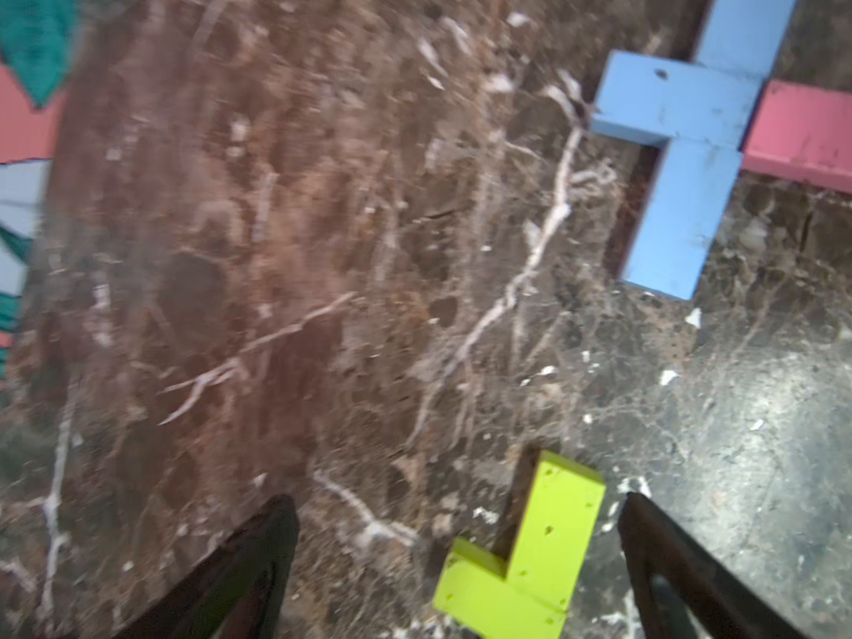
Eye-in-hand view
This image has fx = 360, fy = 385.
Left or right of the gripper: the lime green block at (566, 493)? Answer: right
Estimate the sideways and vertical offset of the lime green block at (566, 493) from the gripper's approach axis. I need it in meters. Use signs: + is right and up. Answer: (0.051, -0.057)
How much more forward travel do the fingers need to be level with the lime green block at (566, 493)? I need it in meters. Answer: 0.049
